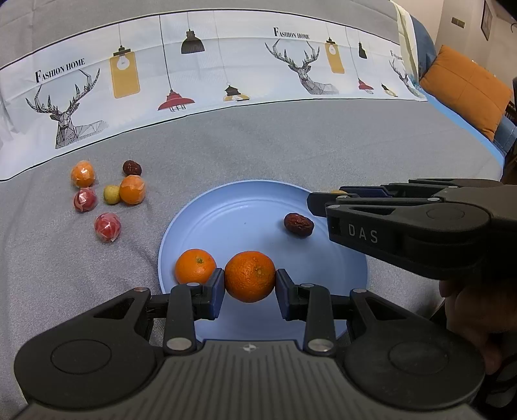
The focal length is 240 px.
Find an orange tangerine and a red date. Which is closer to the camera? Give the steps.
Orange tangerine: at (249, 276), depth ≈ 14.0 cm
Red date: at (298, 225), depth ≈ 25.7 cm
Depths: 14.0 < 25.7
Answer: orange tangerine
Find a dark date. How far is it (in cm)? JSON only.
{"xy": [131, 167], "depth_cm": 31.7}
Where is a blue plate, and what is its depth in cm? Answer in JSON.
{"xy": [246, 220], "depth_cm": 27.3}
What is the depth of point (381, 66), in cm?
72.0
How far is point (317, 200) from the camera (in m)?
0.184
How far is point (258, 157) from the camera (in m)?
0.359
